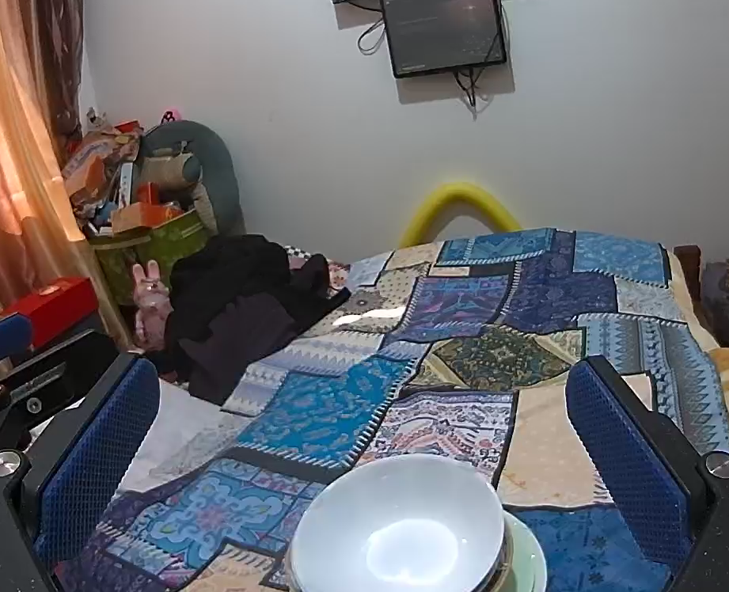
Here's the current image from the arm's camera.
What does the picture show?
A gripper's two blue-padded fingers reach toward a stack of dishes with a white bowl on top, in front of a bed with a patchwork-patterned cover.
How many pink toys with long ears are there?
There is one pink toy with long ears.
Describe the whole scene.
A bed with a blue, cream and purple patchwork-patterned cover fills much of a room with pale walls, and stacked dishes sit in the foreground near a gripper. Dark clothing, a pink toy with long ears and a cluttered pile of items are on the left beside an orange curtain. A dark device with dangling cables is mounted on the wall, and a curved yellow tube-like object stands behind the bed.
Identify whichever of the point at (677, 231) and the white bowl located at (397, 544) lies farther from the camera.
Ranking the point at (677, 231) and the white bowl located at (397, 544) by depth, the farther comes out as the point at (677, 231).
